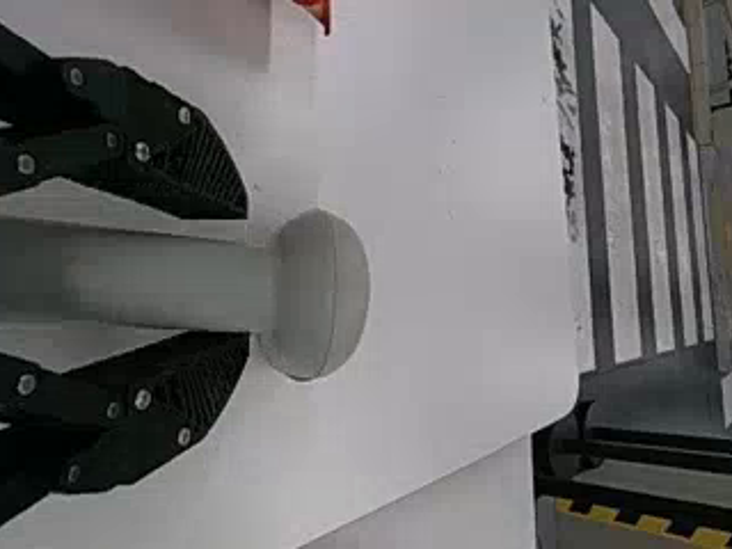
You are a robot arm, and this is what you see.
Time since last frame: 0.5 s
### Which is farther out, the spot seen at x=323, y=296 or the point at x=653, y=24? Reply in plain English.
The point at x=653, y=24, by depth.

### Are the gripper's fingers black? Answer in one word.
Yes

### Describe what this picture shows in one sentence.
A gripper with two black fingers is over a white surface, with a smooth grey object with a rounded end between the fingers and a striped floor visible beyond the surface's edge.

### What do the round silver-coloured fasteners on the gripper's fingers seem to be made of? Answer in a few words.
Shiny metal

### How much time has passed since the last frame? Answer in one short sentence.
It has been 0.5 seconds since the last frame.

